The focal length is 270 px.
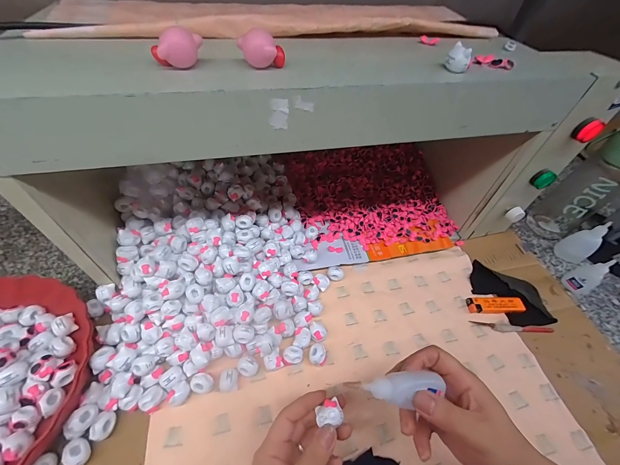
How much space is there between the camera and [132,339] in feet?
1.046

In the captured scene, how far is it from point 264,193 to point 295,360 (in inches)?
11.48

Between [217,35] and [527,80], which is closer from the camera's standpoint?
[217,35]

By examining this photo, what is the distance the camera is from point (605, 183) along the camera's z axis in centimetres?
39.2

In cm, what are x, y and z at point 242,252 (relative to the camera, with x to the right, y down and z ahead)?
(-9.3, 2.8, 37.1)

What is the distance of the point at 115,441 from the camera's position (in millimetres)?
282

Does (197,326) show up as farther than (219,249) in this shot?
No

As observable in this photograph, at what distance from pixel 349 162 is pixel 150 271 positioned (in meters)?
0.420

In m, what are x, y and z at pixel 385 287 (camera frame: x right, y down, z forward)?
(0.119, 0.088, 0.421)

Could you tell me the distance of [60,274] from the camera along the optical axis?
1.316ft

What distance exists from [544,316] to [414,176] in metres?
0.303

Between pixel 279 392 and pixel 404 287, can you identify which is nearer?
pixel 279 392

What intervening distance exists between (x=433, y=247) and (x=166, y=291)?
0.409 meters

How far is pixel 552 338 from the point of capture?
378 millimetres

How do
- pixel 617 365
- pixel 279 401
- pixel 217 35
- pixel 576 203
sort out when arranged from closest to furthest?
1. pixel 217 35
2. pixel 279 401
3. pixel 617 365
4. pixel 576 203

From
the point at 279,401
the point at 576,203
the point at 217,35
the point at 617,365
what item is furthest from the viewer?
the point at 576,203

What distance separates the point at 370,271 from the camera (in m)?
0.435

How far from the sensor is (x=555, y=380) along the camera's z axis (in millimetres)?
349

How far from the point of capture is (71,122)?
0.200 metres

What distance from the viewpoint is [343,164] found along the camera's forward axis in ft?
1.894

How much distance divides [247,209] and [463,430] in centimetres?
36.7

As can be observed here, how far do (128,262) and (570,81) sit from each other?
0.569 meters

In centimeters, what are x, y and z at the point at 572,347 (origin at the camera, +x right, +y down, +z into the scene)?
(36.8, 16.1, 37.4)
